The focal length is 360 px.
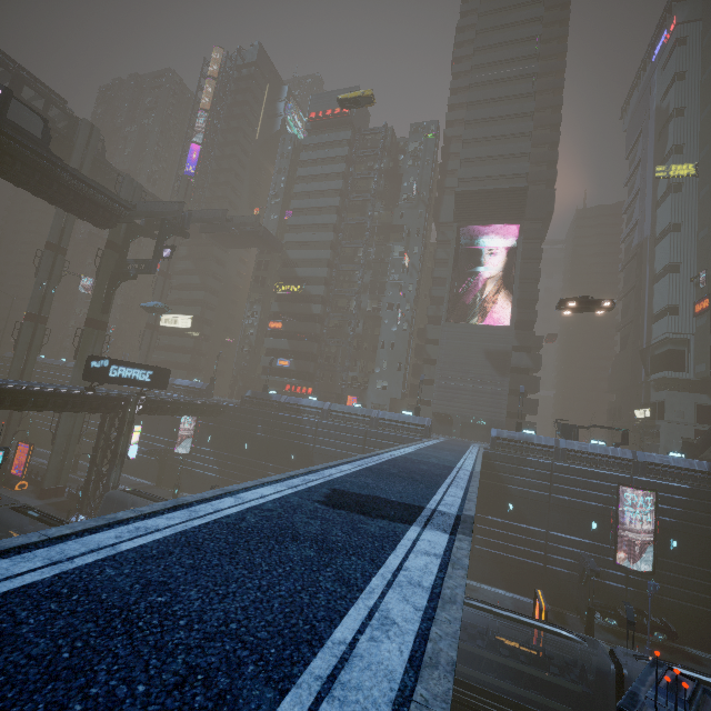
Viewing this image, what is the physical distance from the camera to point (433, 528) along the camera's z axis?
706 cm

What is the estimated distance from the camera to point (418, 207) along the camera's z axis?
5547cm

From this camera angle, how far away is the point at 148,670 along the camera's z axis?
2.63 metres

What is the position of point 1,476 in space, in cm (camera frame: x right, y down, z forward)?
(-3903, 1330, 3922)

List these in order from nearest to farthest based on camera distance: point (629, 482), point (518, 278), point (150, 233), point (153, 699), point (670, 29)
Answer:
point (153, 699), point (629, 482), point (150, 233), point (518, 278), point (670, 29)

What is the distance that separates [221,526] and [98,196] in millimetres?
39049

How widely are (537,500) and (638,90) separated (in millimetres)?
82605

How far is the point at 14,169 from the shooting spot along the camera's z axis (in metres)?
27.8

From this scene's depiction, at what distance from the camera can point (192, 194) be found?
68062mm

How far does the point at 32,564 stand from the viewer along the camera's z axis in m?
3.73

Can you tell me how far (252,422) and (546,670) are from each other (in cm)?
3520

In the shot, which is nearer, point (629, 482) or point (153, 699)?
point (153, 699)

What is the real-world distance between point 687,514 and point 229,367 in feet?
232

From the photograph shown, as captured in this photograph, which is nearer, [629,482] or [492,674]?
[492,674]

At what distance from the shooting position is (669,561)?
2841 centimetres

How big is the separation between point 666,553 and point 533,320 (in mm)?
28478

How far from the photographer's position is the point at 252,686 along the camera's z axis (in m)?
2.63

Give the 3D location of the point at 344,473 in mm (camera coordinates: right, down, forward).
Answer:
(-331, 3710, 11148)

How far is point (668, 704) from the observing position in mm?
6922

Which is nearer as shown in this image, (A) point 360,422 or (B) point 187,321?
(A) point 360,422

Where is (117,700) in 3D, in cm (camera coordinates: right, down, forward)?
(-158, 228, 235)

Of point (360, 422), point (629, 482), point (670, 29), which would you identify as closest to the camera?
point (629, 482)

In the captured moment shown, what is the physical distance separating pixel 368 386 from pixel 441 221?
27945mm
